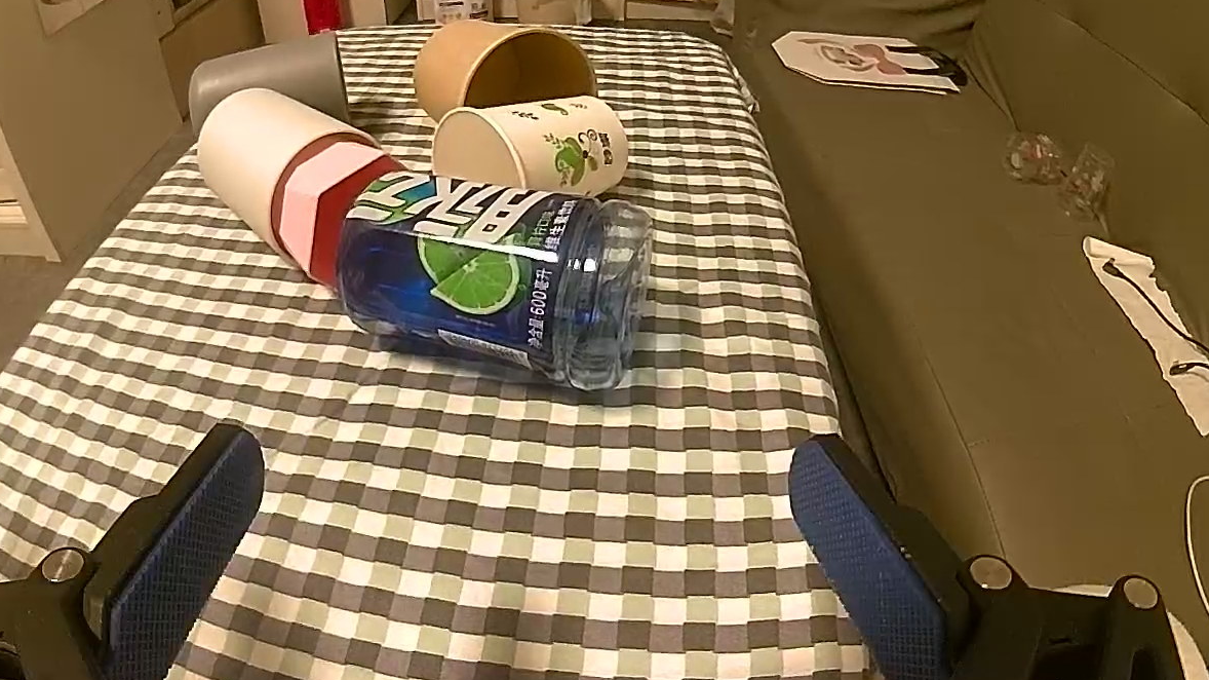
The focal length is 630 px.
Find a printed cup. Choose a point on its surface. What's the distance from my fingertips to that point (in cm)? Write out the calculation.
Where the fingertips would meet: pixel (534, 423), depth ≈ 12.9 cm
Printed cup: pixel (572, 141), depth ≈ 29.1 cm
Ahead = object depth - fingertip depth = 29.1 - 12.9 = 16.2 cm
Right of the fingertips ≈ 1.9 cm
Down from the fingertips ≈ -8.7 cm
Total distance = √(ahead² + right² + down²) = √(16.2² + 1.9² + (-8.7)²) = 18.5 cm
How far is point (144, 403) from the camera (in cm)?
23.1
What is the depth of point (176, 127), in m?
1.524
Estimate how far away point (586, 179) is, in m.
0.299
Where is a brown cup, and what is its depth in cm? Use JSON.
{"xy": [475, 62], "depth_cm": 31.0}
